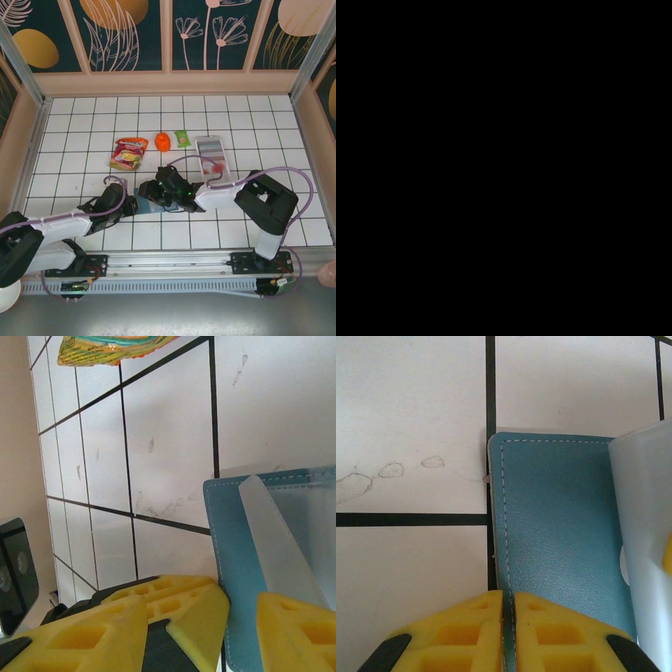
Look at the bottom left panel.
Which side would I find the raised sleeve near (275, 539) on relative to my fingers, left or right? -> Looks like right.
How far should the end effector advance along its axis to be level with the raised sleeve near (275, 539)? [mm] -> It's 24 mm.
